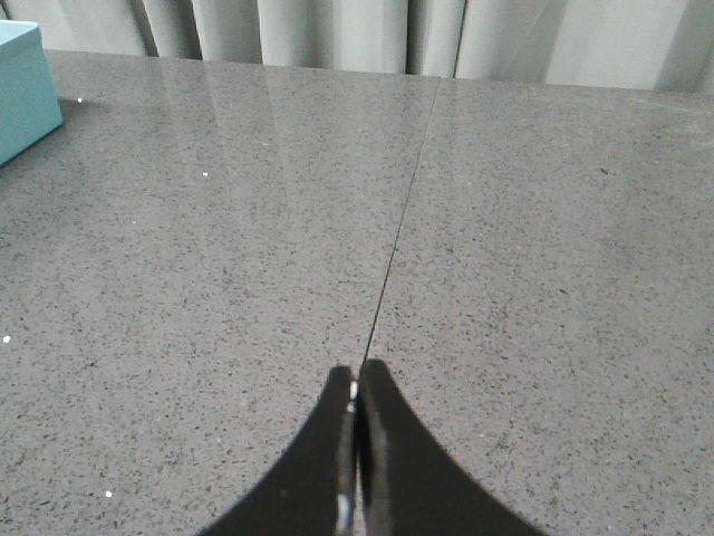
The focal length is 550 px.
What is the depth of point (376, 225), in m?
0.445
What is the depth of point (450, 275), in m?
0.398
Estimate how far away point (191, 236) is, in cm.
43.8
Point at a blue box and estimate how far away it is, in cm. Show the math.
Location: (30, 114)
Opposite edges: (31, 22), (31, 144)
Span in pixels = 144 - 22 = 122 px
Real span ~ 11.5 cm
Depth = focal length * real span / span in pixels = 550 * 11.5 / 122 = 51.8 cm
